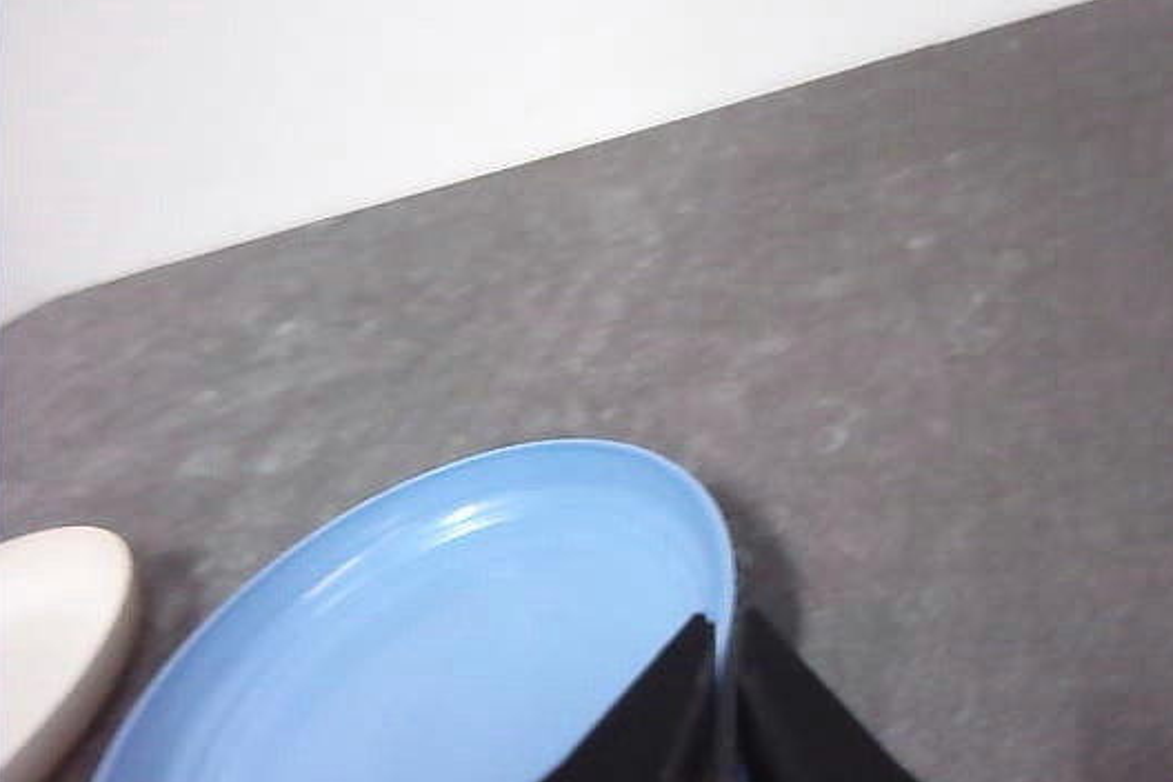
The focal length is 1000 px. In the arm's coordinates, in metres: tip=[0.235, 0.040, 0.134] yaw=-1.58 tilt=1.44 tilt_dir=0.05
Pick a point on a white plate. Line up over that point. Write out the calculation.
White plate: at (54, 643)
Spot straight below the gripper: below the image
Gap right in the image ≈ -0.323 m
Gap up in the image ≈ 0.211 m
Image right, in the arm's axes = (cos(yaw), sin(yaw)) = (cos(-1.58), sin(-1.58)) = (-0.009, -1.000)
Image up, in the arm's axes = (-sin(yaw), cos(yaw)) = (1.000, -0.009)
Move = gap right * image right + gap up * image up = -0.323 * (-0.009, -1.000) + 0.211 * (1.000, -0.009) = (0.214, 0.321) m
New position = tip + move = (0.235, 0.040) + (0.214, 0.321) = (0.449, 0.361) m
Length of the move = sqrt(0.214^2 + 0.321^2) = 0.386 m
Already lined up (within 0.02 m)? 0.386 >= 0.02, so no
